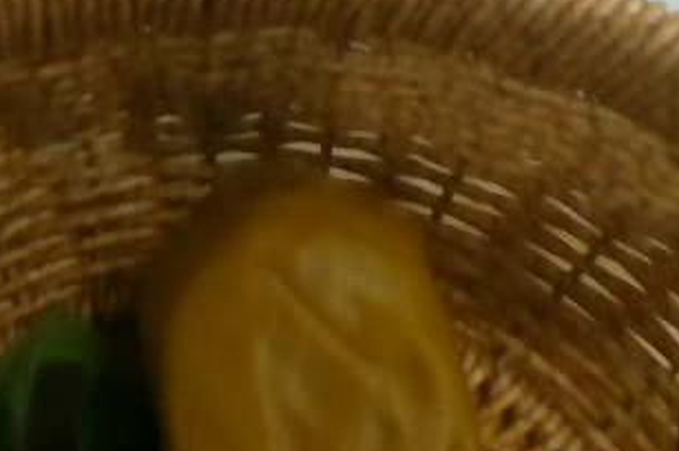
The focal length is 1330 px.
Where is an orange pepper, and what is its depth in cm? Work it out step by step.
Location: (332, 396)
Endpoints: (162, 423), (467, 387)
Size in the image = √((467 - 162)² + (423 - 387)²) = 307 px
Real size ≈ 4.5 cm
Distance from the camera = focal length × real size / size in the image = 1330 × 4.5 / 307 = 19.5 cm
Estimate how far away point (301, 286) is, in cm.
19.4
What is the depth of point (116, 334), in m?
0.23
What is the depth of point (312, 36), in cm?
20.7
